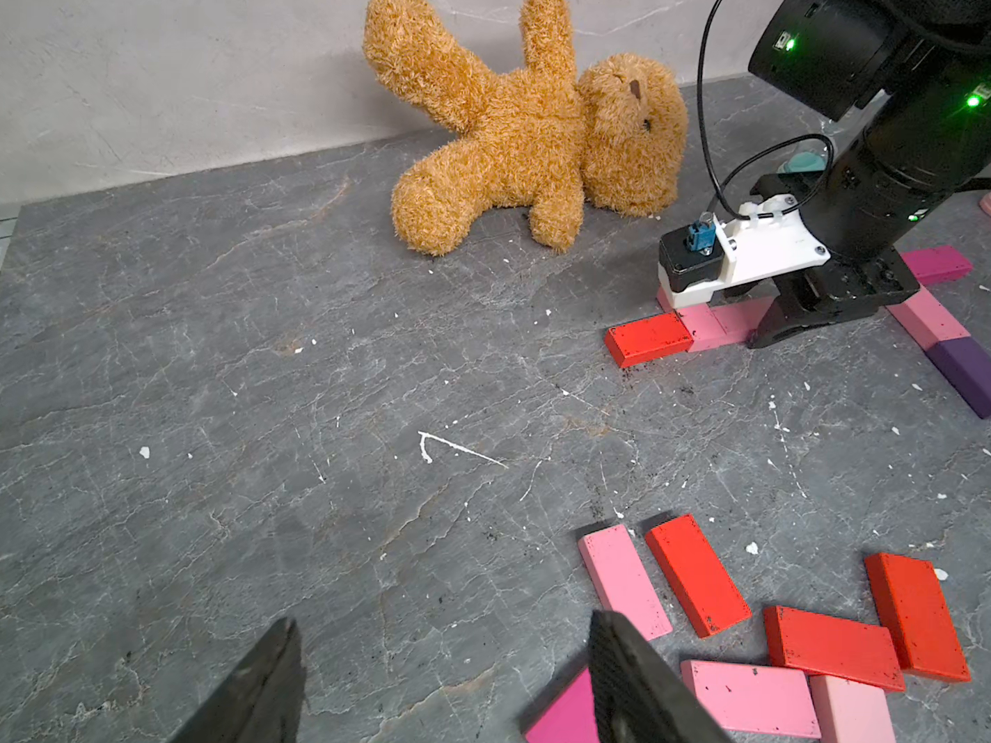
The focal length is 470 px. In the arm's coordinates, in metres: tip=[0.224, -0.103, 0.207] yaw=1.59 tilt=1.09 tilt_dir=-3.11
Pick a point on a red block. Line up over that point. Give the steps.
Red block: pixel (818, 643)
Where the gripper would land: (454, 703)
Gap right in the image ≈ 0.195 m
Gap up in the image ≈ 0.024 m
Image right, in the arm's axes = (cos(yaw), sin(yaw)) = (cos(1.59), sin(1.59)) = (-0.019, 1.000)
Image up, in the arm's axes = (-sin(yaw), cos(yaw)) = (-1.000, -0.019)
Move = gap right × image right + gap up × image up = 0.195 × (-0.019, 1.000) + 0.024 × (-1.000, -0.019) = (-0.028, 0.195) m
New position = tip + move = (0.224, -0.103) + (-0.028, 0.195) = (0.196, 0.092) m
Length of the move = √((-0.028)² + 0.195²) = 0.197 m
Lined up to begin with (within 0.02 m)? 0.197 ≥ 0.02, so no
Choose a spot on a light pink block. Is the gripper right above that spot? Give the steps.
Light pink block: pixel (757, 698)
Where the gripper would land: (454, 703)
Gap right in the image ≈ 0.154 m
Gap up in the image ≈ 0.001 m
Image right, in the arm's axes = (cos(yaw), sin(yaw)) = (cos(1.59), sin(1.59)) = (-0.019, 1.000)
Image up, in the arm's axes = (-sin(yaw), cos(yaw)) = (-1.000, -0.019)
Move = gap right × image right + gap up × image up = 0.154 × (-0.019, 1.000) + 0.001 × (-1.000, -0.019) = (-0.004, 0.154) m
New position = tip + move = (0.224, -0.103) + (-0.004, 0.154) = (0.220, 0.051) m
Length of the move = √((-0.004)² + 0.154²) = 0.154 m
Lined up (within 0.02 m)? 0.154 ≥ 0.02, so no
